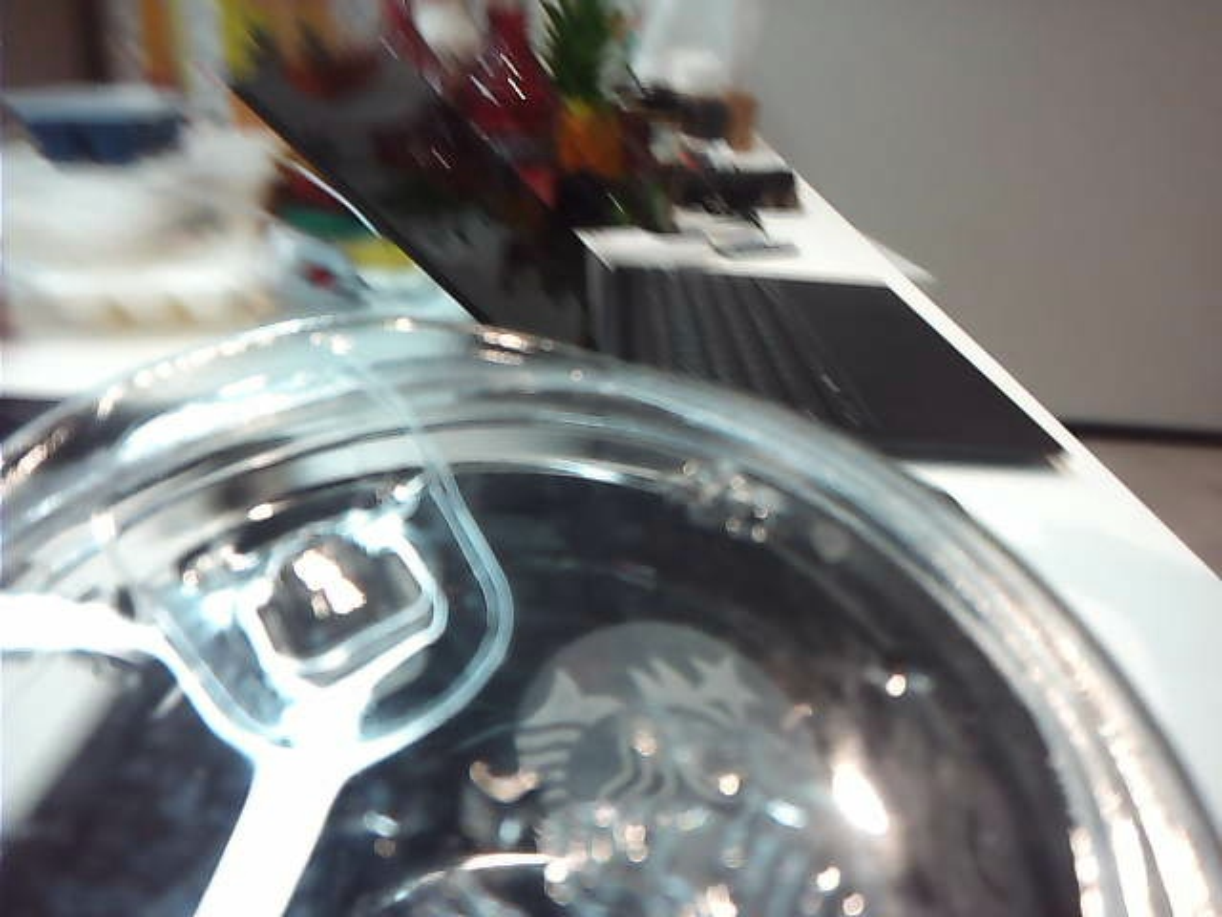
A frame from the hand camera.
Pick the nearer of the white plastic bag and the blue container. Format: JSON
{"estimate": "blue container"}

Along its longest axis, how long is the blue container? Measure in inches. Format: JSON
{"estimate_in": 3.9}

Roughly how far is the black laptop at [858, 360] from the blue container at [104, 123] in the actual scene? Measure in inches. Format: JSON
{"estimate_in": 17.9}

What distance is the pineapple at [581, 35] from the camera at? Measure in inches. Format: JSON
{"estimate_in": 29.3}

